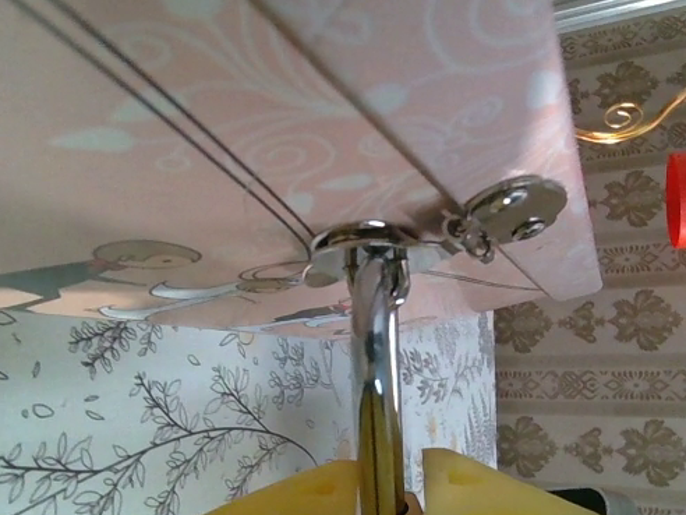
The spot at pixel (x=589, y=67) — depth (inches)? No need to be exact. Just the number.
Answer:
26
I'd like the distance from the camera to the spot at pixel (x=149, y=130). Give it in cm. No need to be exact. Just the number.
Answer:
6
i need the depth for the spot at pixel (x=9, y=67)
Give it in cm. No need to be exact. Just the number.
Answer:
5
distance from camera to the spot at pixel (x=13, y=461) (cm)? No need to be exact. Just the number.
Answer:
12
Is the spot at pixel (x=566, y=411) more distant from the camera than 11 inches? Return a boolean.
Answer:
true
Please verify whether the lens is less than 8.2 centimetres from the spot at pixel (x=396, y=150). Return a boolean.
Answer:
true
